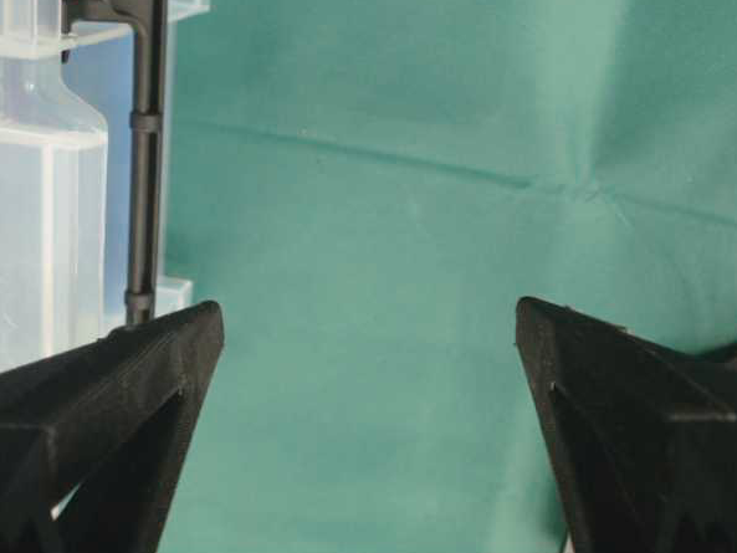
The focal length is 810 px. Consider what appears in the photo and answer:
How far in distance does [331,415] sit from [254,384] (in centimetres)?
4.1

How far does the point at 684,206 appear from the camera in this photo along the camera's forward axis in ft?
1.139

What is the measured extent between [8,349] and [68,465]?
12.3 cm

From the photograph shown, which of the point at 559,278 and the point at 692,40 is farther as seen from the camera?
the point at 559,278

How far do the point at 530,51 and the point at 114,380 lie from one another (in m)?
0.267

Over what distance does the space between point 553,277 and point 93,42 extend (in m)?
0.223

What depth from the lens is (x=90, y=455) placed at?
3.98 inches

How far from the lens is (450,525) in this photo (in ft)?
1.349

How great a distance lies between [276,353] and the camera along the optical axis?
15.24 inches

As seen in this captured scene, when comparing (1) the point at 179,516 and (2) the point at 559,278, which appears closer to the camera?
(2) the point at 559,278

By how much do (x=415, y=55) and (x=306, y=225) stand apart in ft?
0.289

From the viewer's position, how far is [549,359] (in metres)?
0.137

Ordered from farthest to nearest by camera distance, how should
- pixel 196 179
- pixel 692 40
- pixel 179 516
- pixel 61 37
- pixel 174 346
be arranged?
pixel 179 516 → pixel 196 179 → pixel 692 40 → pixel 61 37 → pixel 174 346

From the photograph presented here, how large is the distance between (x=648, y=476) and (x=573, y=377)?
26mm

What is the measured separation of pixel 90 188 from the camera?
0.654ft

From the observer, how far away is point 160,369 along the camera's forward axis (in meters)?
0.125

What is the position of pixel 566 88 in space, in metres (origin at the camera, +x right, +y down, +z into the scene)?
(0.082, -0.078, 0.336)

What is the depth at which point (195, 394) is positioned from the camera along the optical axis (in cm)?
14.4

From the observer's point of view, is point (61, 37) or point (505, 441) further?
point (505, 441)

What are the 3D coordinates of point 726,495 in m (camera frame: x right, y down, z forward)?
(0.036, 0.022, 0.080)

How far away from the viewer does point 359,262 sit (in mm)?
368

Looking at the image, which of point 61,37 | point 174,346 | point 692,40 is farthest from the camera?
point 692,40

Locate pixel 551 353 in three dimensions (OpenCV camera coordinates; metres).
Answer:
(0.031, 0.013, 0.136)
